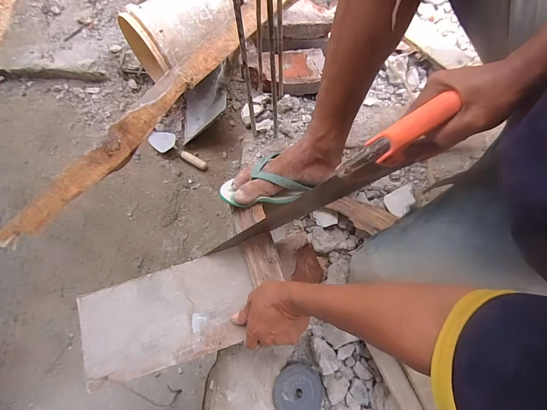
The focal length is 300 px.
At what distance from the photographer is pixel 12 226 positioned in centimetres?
46.7

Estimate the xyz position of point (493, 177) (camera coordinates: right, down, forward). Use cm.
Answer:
(26.5, -3.3, 36.3)

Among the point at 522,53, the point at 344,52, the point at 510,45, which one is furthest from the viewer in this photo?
the point at 344,52

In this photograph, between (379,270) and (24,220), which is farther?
(24,220)

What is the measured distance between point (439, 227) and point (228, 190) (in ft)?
1.113

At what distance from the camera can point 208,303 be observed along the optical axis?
50.0 cm

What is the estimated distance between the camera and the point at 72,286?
0.978 meters

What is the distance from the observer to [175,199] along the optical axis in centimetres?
111.5

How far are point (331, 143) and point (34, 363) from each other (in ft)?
3.532

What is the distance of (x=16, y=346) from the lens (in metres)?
0.914

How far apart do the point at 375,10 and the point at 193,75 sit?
1.102 feet

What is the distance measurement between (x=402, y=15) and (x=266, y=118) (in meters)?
0.318

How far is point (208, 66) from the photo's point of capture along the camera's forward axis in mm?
575

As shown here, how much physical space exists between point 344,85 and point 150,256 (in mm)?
871

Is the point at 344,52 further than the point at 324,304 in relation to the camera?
Yes

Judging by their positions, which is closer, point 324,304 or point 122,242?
point 324,304

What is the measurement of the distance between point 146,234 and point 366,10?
96.2 cm

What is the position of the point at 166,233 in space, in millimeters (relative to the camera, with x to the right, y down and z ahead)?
(-382, 102, 1073)

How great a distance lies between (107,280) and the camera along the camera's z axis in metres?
0.995

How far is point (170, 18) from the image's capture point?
0.948 meters

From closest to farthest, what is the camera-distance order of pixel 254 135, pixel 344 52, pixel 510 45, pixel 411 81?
pixel 510 45, pixel 344 52, pixel 254 135, pixel 411 81

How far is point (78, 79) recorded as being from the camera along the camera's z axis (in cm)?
120.1

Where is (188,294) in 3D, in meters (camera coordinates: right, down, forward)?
(-0.142, 0.149, 0.503)
